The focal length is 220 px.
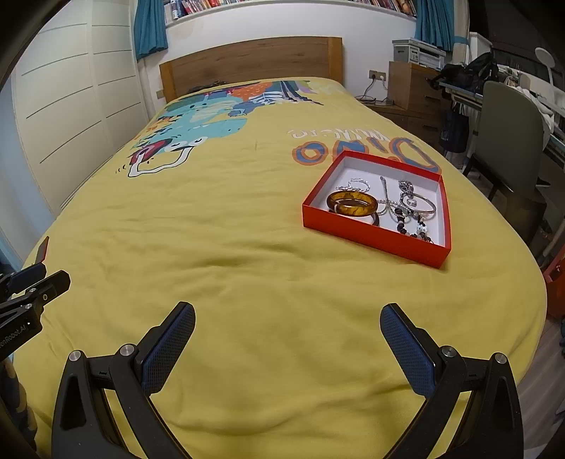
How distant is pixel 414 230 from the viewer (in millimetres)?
279

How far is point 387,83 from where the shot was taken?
144.4 cm

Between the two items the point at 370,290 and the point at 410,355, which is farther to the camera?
the point at 370,290

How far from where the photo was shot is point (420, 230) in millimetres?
271

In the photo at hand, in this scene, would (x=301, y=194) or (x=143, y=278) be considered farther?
(x=301, y=194)

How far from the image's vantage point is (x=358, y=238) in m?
0.268

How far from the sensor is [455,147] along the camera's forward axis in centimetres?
121.3

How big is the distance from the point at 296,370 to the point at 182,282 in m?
0.172

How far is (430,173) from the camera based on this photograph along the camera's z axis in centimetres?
33.1

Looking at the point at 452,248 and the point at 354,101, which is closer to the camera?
the point at 452,248

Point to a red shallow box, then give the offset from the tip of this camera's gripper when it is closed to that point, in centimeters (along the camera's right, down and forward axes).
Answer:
(374, 234), offset (10.5, -4.4, 12.3)

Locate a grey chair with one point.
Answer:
(508, 141)

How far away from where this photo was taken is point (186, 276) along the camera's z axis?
0.253 meters

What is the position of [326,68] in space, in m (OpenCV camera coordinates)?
(0.314, -1.410, 1.346)

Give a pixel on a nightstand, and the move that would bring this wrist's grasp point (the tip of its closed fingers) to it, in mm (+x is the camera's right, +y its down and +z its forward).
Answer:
[414, 88], offset (967, -1206, 1020)

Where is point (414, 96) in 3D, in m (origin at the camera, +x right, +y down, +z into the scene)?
(0.979, -1.120, 1.198)

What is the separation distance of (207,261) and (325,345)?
0.580ft

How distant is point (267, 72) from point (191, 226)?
67.23 inches

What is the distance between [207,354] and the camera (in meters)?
0.180

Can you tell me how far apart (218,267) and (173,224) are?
0.136 m

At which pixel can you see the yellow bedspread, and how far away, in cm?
(230, 247), 27.9 cm
